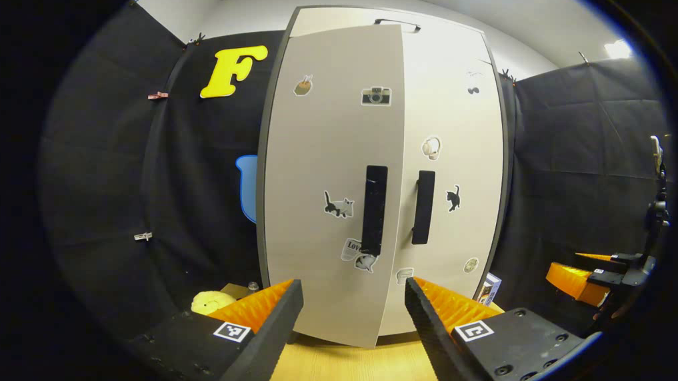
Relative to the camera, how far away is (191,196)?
28.48 inches

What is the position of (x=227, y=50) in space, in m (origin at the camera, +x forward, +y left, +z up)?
(0.704, 0.560, 0.749)

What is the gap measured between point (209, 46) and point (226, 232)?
3.397 feet

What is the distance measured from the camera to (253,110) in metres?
0.724

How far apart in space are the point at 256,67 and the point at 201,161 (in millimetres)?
503

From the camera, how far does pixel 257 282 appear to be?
30.07 inches

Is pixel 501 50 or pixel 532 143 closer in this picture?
pixel 532 143

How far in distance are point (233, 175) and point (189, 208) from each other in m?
0.267

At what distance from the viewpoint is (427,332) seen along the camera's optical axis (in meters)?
0.084

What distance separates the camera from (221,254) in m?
0.746

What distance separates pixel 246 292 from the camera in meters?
0.740

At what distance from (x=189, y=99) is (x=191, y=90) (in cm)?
5.3

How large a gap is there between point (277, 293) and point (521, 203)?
0.979 meters

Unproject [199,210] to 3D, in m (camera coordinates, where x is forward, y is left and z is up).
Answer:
(0.728, 0.570, -0.097)

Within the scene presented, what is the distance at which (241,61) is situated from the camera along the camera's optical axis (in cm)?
71.9

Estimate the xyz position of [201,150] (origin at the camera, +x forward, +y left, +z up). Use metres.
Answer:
(0.719, 0.563, 0.176)

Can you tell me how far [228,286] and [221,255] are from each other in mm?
173

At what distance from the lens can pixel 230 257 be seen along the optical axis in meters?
0.749

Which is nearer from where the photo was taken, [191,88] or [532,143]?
[532,143]

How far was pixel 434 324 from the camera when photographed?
0.264 feet
